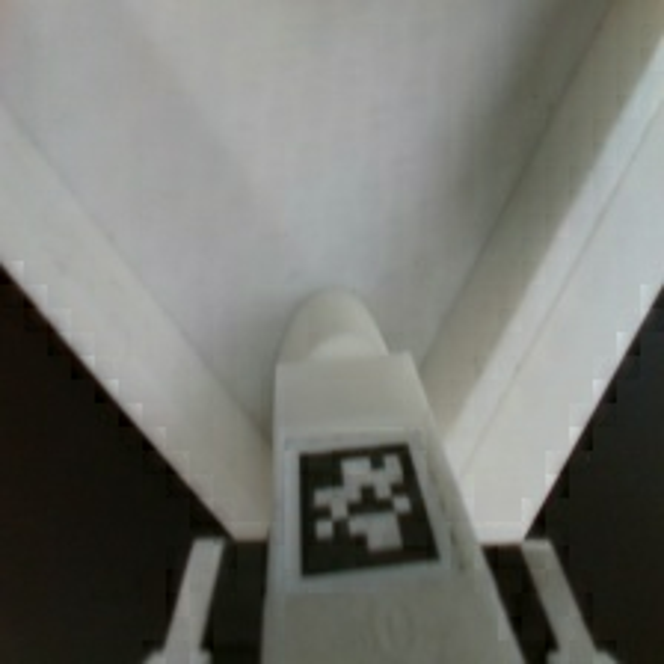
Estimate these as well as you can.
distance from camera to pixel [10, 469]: 12.9 cm
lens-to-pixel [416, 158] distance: 12.8 cm
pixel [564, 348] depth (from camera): 11.3 cm
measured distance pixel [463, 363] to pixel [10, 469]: 12.4 cm
